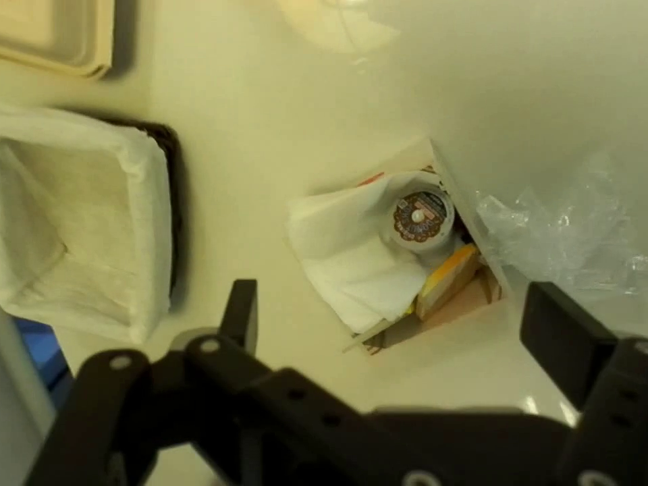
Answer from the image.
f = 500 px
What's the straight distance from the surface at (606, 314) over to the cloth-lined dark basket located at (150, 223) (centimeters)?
~39.2 cm
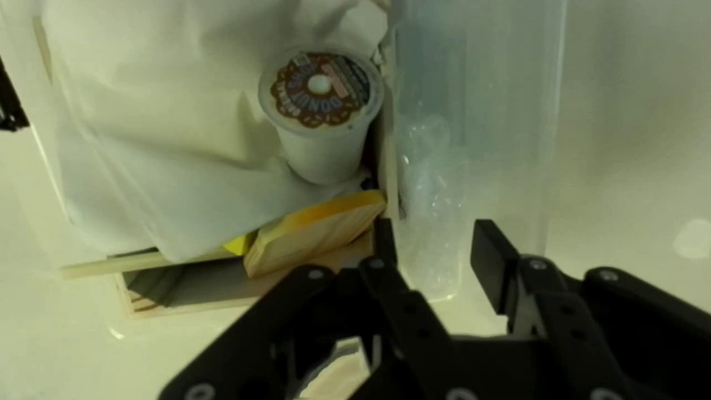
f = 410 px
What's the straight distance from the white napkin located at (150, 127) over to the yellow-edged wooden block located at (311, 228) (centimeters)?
~7.3 cm
